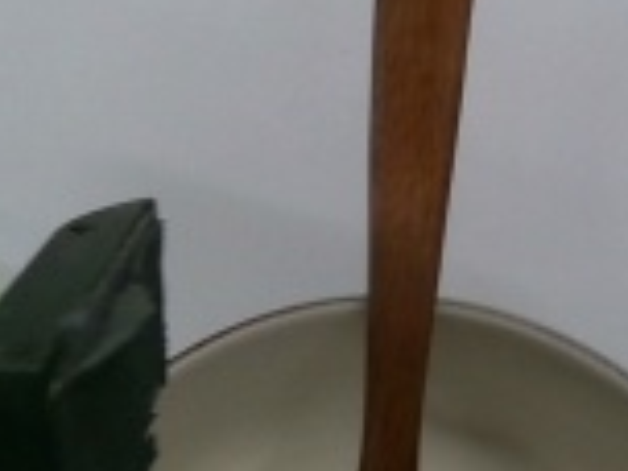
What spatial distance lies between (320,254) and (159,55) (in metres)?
0.075

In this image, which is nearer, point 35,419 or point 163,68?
point 35,419

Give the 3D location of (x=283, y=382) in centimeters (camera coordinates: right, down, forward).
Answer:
(-0.5, 2.4, 14.8)

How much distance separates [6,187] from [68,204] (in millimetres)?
17

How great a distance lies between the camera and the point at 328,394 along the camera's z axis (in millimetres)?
152

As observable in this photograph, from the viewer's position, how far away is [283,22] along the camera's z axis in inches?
10.06

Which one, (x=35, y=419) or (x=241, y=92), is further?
(x=241, y=92)

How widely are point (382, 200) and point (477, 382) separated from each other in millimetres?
37

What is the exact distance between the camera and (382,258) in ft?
0.448

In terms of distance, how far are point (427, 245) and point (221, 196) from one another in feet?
0.343

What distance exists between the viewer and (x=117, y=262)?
0.277ft

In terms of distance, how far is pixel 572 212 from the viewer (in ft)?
0.754

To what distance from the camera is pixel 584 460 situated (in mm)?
148

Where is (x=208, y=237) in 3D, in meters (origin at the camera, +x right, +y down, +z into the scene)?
(-0.026, 0.000, 0.226)

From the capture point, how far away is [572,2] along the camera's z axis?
0.852ft

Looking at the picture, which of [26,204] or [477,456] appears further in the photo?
[26,204]

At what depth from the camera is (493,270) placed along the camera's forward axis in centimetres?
22.2
